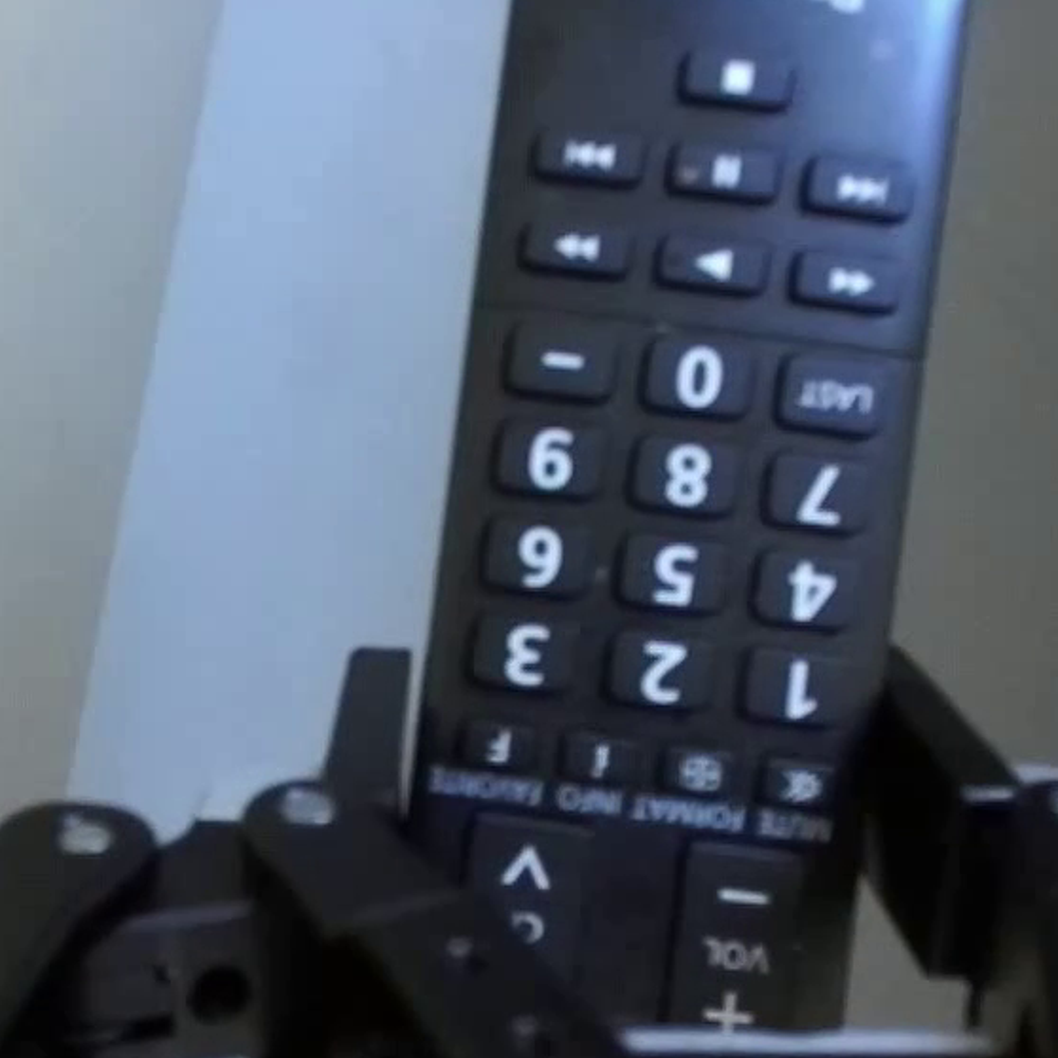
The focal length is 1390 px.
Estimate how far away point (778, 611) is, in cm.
14.7
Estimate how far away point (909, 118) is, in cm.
14.8
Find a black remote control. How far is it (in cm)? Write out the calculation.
Location: (660, 639)
Edge pixels: (459, 417), (906, 473)
Apparent span = √((906 − 459)² + (473 − 417)²) = 450 px
Actual span ≈ 4.8 cm
Distance = focal length × actual span ÷ apparent span = 1390 × 4.8 ÷ 450 = 14.8 cm
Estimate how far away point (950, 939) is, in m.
0.134
